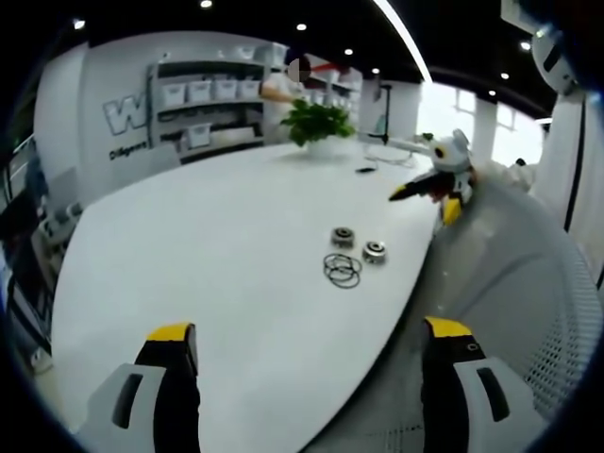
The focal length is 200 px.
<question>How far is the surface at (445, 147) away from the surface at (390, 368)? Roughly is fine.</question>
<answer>About 35 cm.</answer>
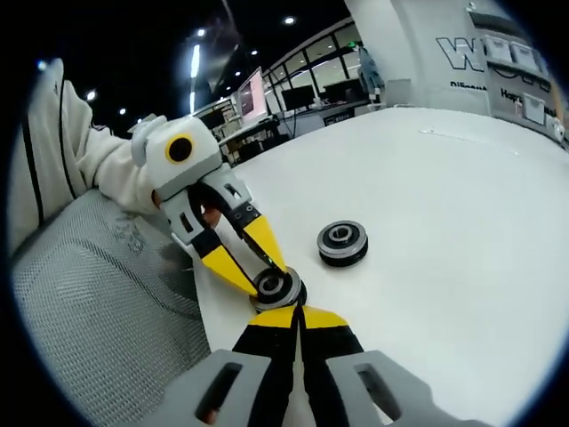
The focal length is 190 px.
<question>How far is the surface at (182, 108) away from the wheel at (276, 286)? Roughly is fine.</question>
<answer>About 587 cm.</answer>
